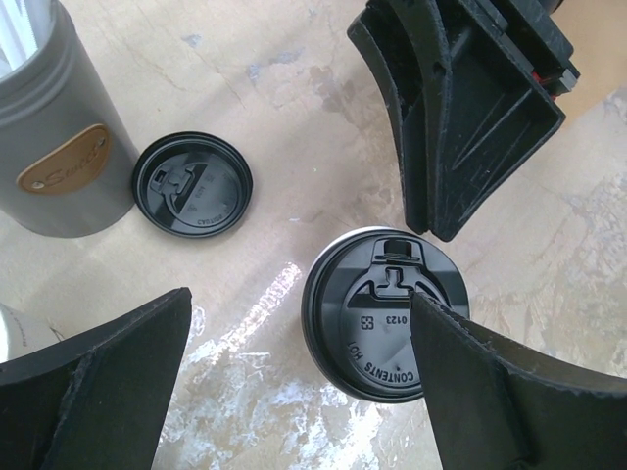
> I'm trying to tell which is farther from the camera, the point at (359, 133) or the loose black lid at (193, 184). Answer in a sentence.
As for the point at (359, 133) and the loose black lid at (193, 184), the farther away is the point at (359, 133).
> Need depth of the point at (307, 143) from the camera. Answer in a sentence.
The z-distance from the camera to the point at (307, 143) is 14.1in.
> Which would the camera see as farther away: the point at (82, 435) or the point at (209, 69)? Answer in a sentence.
Of the point at (82, 435) and the point at (209, 69), the one sitting further away is the point at (209, 69).
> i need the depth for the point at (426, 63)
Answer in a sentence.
The picture puts the point at (426, 63) at a depth of 6.8in.
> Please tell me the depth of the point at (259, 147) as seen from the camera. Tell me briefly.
From the lens, the point at (259, 147) is about 13.7in away.
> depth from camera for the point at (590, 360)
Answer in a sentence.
Seen from the camera, the point at (590, 360) lies at a depth of 13.1in.
